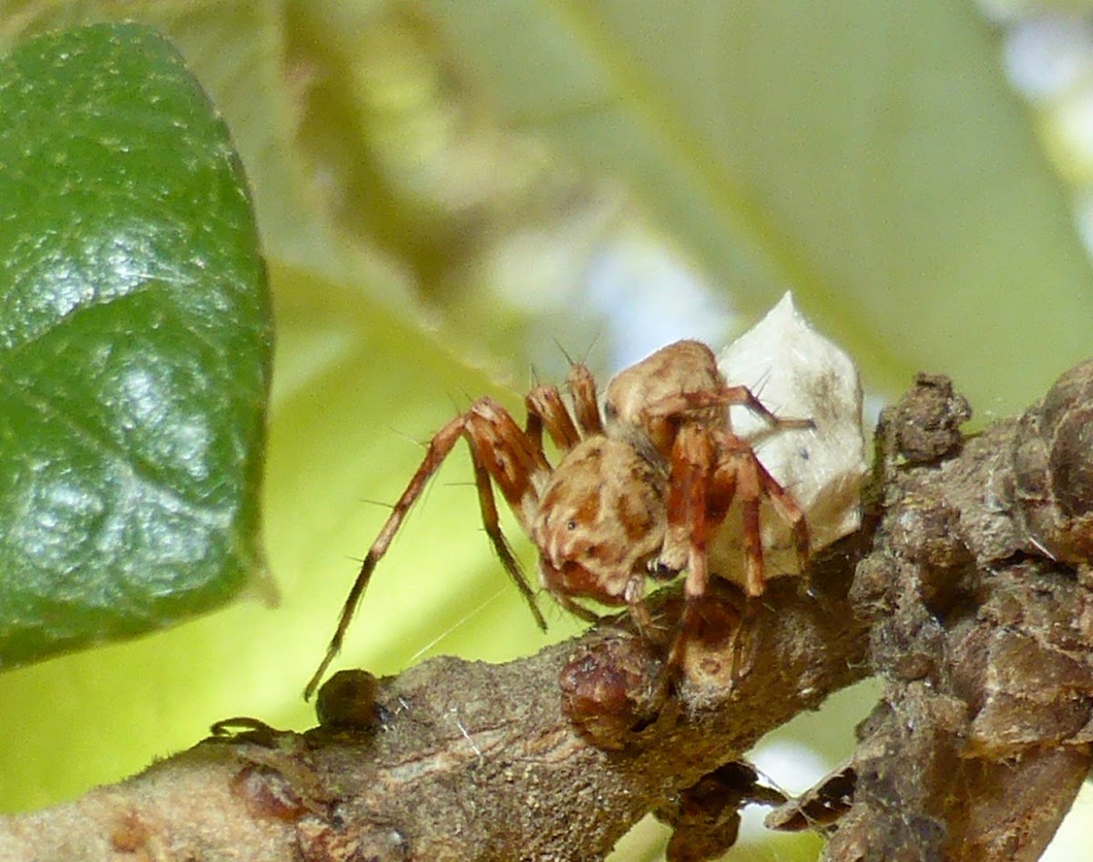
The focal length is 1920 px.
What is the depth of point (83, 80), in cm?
5.4
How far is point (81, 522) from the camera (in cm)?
4.7
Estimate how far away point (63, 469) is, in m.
0.048
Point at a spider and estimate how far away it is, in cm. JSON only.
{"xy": [614, 489], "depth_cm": 5.9}
